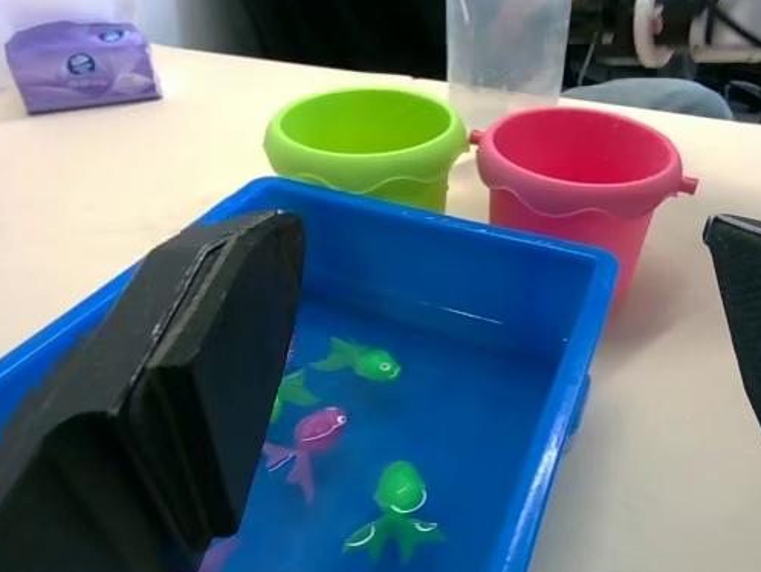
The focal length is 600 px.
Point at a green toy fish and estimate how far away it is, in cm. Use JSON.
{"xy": [401, 494], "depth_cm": 23.1}
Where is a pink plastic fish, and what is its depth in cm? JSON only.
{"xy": [318, 432], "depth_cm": 25.4}
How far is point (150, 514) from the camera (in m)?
0.061
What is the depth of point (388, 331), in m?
0.313
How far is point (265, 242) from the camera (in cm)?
7.8
